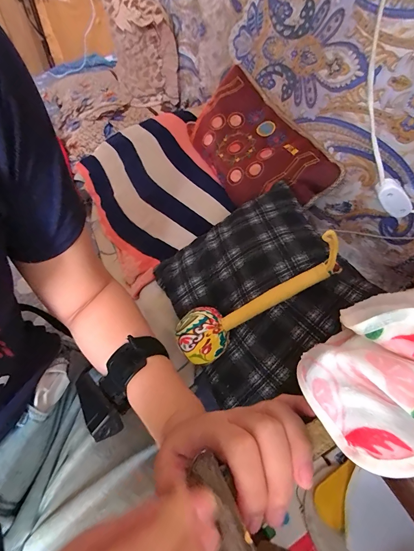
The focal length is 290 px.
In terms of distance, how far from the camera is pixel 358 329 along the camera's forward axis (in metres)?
0.169

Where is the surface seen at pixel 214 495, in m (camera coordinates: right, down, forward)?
(0.004, 0.112, 0.147)

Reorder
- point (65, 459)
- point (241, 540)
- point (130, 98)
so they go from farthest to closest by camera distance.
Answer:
point (130, 98), point (65, 459), point (241, 540)

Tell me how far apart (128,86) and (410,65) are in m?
0.929

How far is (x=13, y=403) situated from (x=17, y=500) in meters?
0.092

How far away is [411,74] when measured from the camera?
391 mm

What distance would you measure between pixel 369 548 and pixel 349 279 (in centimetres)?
27.6

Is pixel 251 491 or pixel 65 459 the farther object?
pixel 65 459

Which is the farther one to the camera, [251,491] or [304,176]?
[304,176]

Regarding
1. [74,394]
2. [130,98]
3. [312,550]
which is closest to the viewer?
[312,550]

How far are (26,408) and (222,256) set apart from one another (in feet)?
1.054

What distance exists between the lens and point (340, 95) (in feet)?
1.598

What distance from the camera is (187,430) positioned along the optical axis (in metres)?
0.214

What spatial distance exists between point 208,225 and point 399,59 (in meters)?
0.390

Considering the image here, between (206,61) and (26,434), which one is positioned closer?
(26,434)

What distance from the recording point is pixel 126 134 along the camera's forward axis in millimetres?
784

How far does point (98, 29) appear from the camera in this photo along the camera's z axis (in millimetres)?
1392

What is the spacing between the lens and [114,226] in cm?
68.5

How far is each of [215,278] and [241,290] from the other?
0.169 feet

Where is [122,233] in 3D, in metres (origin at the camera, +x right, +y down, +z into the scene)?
(-0.194, -0.098, 0.673)

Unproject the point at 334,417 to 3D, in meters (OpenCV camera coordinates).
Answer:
(0.070, 0.078, 0.157)

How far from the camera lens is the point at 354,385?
15.3cm

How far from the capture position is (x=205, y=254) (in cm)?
49.4
